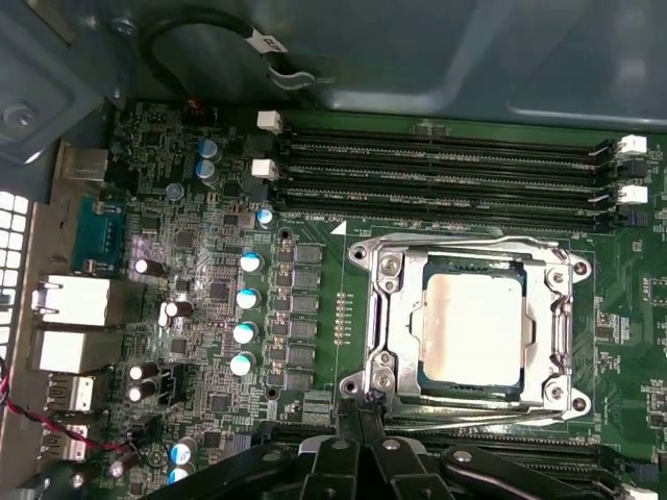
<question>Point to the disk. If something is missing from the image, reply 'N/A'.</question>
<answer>N/A</answer>
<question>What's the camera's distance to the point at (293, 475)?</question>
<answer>approx. 10.4 centimetres</answer>
